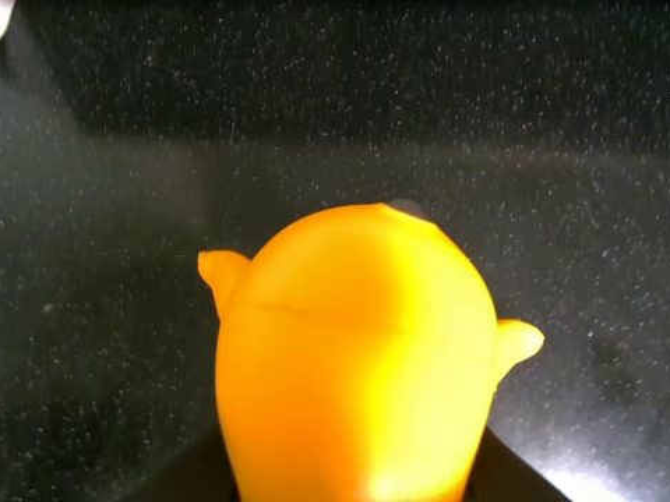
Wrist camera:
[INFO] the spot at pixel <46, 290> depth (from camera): 8.4 in
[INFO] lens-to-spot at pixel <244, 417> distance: 2.6 in
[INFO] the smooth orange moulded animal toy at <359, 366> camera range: 2.5 in
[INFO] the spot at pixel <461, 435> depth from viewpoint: 2.6 in
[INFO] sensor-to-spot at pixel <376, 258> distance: 2.7 in
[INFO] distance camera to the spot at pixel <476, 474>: 2.5 in
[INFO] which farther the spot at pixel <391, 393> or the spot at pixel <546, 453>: the spot at pixel <546, 453>
